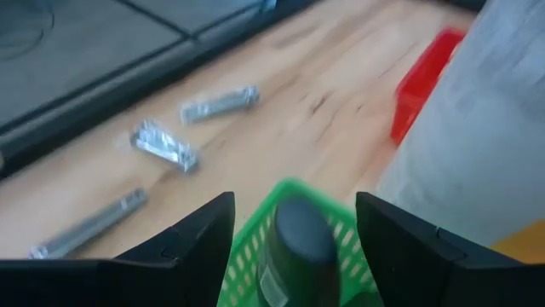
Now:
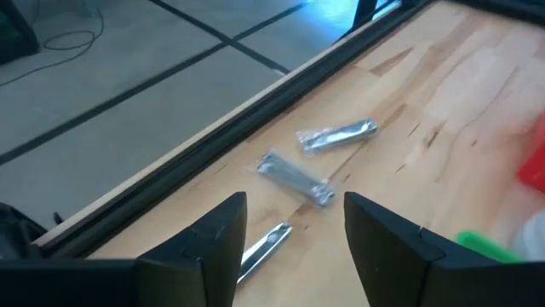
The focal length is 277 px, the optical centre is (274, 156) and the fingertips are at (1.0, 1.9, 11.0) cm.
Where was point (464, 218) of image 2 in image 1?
[332, 176]
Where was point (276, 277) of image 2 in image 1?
[120, 242]
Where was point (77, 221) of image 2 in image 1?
out of view
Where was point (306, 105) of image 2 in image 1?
[200, 77]
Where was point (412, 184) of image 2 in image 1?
[287, 147]
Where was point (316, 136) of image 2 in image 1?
[198, 104]
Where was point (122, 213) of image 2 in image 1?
out of view
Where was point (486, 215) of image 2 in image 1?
[354, 172]
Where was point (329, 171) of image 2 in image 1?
[204, 139]
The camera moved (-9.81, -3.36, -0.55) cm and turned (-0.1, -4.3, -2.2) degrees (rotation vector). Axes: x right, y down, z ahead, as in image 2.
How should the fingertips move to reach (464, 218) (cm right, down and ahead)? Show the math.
In image 1: (332, 176)
Lens distortion: small
Without the rotation = (332, 176) rotated by (0.1, 4.3, 2.2) degrees = (353, 179)
Parallax in x = 353 - 464 = -111 px
Pixels from centre = 353 - 274 = 79 px
Depth = (focal length × move right - pixels from centre × move ahead) / parallax = (277 × (-9.81) - 79 × (-0.55)) / (-111) = (-2717.37 - (-43.45)) / (-111) = -2673.92 / (-111) = 24.1 cm
Right of the camera ≈ 16.8 cm
Down from the camera ≈ 5.5 cm
Offset = (right, down, depth) - fingertips = (16.8, 5.5, 24.1) - (1.0, 1.9, 11.0) = (15.8, 3.6, 13.1) cm
Would the fingertips close on that exact spot? no
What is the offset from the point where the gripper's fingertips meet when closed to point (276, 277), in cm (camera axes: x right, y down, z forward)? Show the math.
In image 1: (120, 242)
Lens distortion: small
Without the rotation = (120, 242) rotated by (0.1, 4.3, 2.2) degrees = (143, 233)
Parallax in x = 143 - 276 = -133 px
Pixels from centre = 143 - 274 = -131 px
Depth = (focal length × move right - pixels from centre × move ahead) / parallax = (277 × (-9.81) - (-131) × (-0.55)) / (-133) = (-2717.37 - 72.05) / (-133) = -2789.42 / (-133) = 21.0 cm
Right of the camera = (x - centre x) × depth / focal length = (276 - 274) × 21.0 / 277 = 0.2 cm
Down from the camera = (y - centre y) × depth / focal length = (277 - 156) × 21.0 / 277 = 9.2 cm
Offset = (right, down, depth) - fingertips = (0.2, 9.2, 21.0) - (1.0, 1.9, 11.0) = (-0.8, 7.3, 10.0) cm
Would the fingertips close on that exact spot? no
